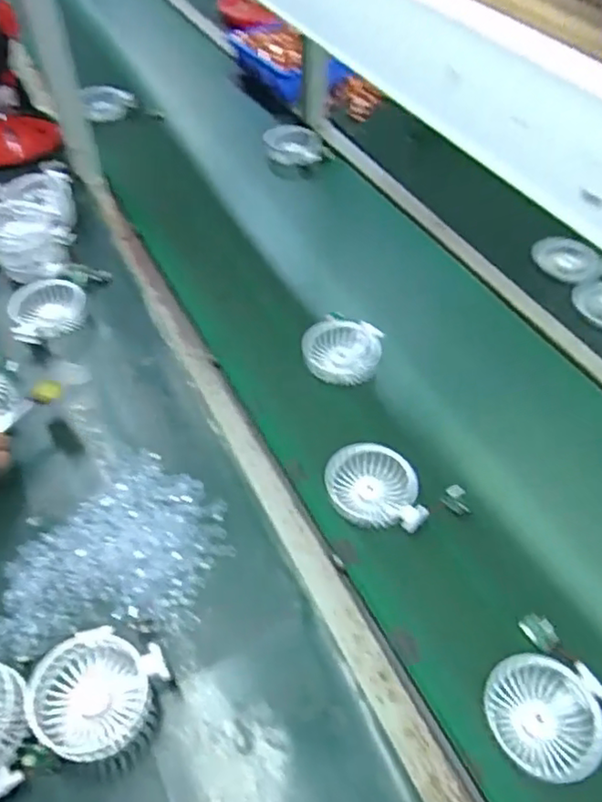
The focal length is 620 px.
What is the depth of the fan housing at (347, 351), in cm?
79.4
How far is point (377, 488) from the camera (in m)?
0.649
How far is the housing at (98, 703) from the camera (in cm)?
51.7
